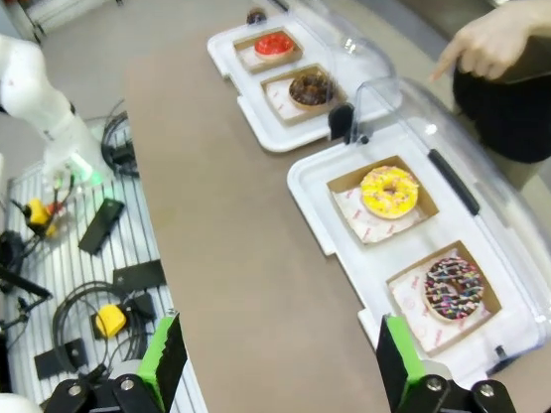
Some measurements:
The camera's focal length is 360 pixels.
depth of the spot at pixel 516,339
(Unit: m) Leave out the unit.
0.425

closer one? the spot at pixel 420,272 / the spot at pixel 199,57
spot at pixel 420,272

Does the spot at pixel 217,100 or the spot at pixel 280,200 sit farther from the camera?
spot at pixel 217,100

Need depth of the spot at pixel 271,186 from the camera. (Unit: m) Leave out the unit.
0.636

